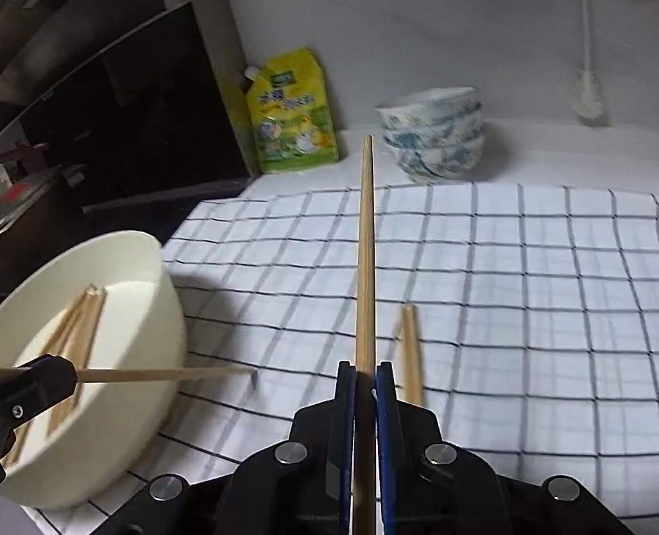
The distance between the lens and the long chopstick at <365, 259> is 15.9 cm.
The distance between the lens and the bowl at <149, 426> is 24.0 cm.
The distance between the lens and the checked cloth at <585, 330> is 23.4 cm.
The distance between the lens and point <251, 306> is 34.8 cm.
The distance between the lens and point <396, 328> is 28.5 cm.
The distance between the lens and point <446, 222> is 36.7 cm.
